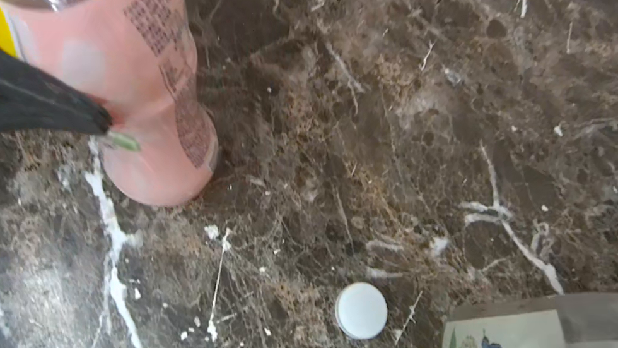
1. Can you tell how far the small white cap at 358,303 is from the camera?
The small white cap at 358,303 sits 25.3 centimeters from the camera.
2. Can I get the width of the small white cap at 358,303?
The width across the small white cap at 358,303 works out to 3.1 centimeters.
